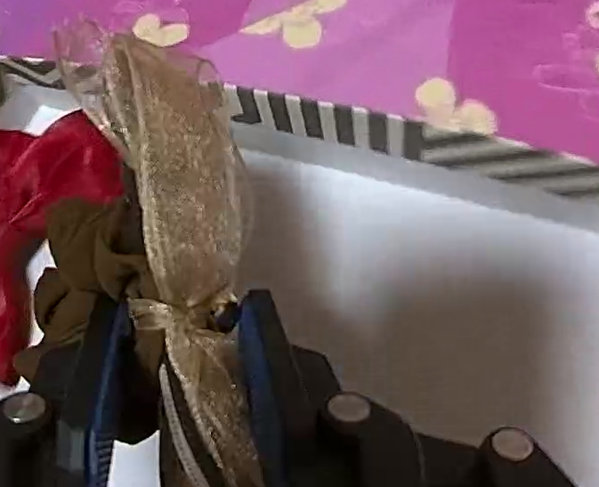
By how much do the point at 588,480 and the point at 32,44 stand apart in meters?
0.32

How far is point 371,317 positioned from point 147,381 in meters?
0.08

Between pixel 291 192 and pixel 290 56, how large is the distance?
59mm

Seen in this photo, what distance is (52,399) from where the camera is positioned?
79 mm

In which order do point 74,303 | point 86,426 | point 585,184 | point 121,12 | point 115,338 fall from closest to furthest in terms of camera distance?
1. point 86,426
2. point 115,338
3. point 74,303
4. point 585,184
5. point 121,12

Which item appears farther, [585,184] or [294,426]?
[585,184]

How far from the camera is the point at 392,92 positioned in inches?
7.86

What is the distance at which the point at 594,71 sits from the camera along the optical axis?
0.638 feet

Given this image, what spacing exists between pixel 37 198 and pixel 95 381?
12.2 cm

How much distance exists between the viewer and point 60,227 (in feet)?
0.42

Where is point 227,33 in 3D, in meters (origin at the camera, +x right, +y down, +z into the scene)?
(-0.031, -0.096, 0.235)

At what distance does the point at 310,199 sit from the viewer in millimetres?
188

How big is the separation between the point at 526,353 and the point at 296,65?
136 millimetres

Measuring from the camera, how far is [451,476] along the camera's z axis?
0.252 ft

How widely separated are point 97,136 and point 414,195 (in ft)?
0.38

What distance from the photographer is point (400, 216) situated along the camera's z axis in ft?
0.59

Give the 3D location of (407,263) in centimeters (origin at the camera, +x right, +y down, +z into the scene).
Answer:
(3.5, 0.7, 17.4)

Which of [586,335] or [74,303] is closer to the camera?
[74,303]

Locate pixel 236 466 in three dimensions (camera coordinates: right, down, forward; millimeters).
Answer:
(-10, 41, 95)

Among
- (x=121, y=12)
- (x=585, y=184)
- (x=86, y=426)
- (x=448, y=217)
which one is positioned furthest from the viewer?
(x=121, y=12)

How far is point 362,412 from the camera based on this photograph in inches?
3.28

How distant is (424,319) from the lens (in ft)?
0.55
